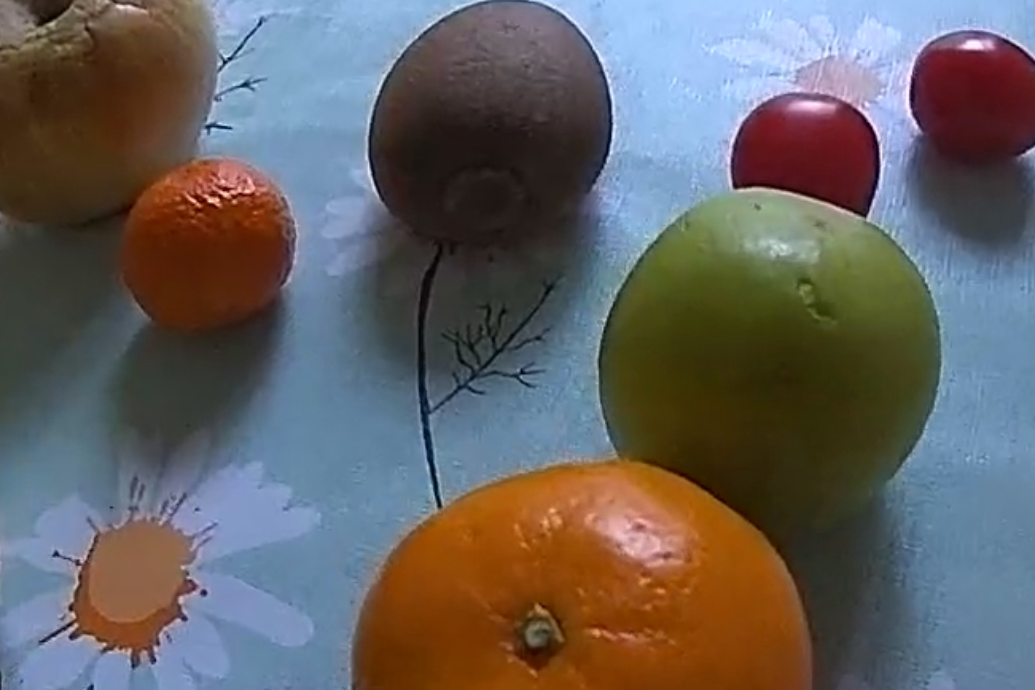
The width across the kiwi works out to 4.9cm.
From the viewpoint of this photo, the kiwi is 17.2cm away.
